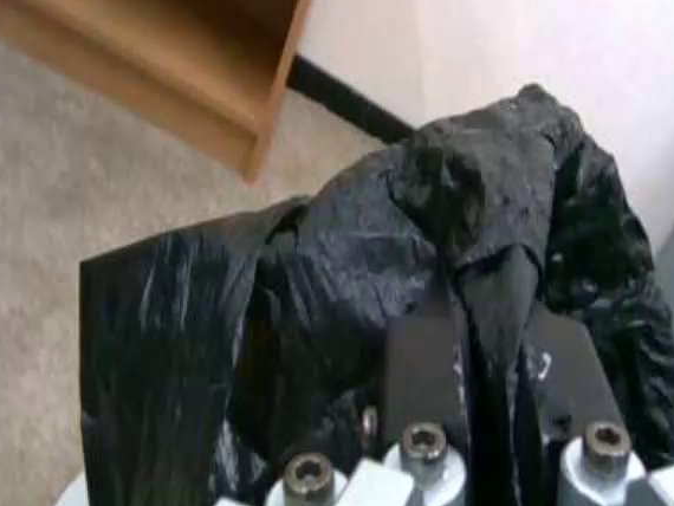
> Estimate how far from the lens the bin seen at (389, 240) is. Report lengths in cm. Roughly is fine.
13
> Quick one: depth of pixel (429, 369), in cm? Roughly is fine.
10
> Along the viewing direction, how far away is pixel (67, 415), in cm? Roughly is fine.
50
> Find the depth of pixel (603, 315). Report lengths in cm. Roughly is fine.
15
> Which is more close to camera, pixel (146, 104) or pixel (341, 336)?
pixel (341, 336)
